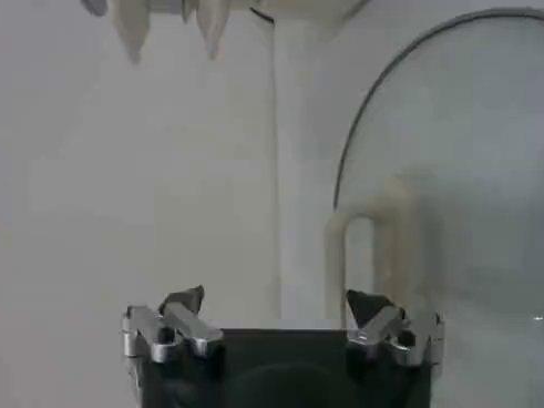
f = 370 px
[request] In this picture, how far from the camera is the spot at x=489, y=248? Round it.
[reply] 19 centimeters.
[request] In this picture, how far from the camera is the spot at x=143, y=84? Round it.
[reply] 55 centimeters.
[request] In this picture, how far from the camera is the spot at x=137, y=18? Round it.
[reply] 24 centimeters.
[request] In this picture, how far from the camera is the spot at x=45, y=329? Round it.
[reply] 53 centimeters.
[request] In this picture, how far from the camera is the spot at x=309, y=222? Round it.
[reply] 45 centimeters.
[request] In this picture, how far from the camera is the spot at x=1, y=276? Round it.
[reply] 51 centimeters.
